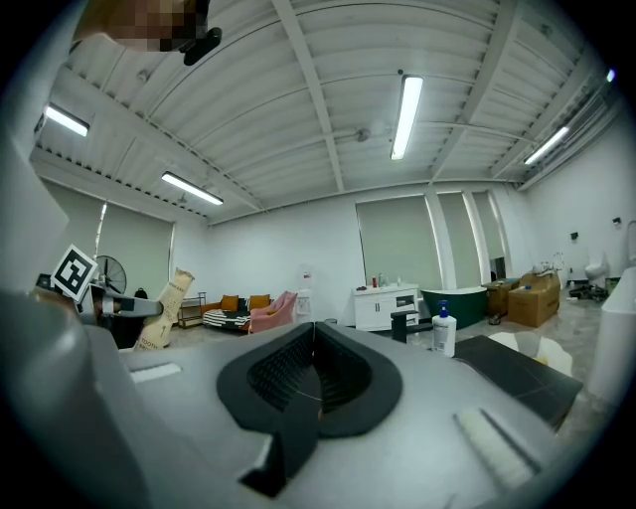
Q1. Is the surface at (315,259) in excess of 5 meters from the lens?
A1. Nope.

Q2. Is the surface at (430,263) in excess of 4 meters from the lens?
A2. Nope.

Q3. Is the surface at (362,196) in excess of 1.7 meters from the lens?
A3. Yep.

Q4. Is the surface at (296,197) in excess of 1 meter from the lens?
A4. Yep.

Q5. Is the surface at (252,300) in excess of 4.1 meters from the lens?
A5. Nope.

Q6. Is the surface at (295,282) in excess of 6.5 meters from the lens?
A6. Nope.

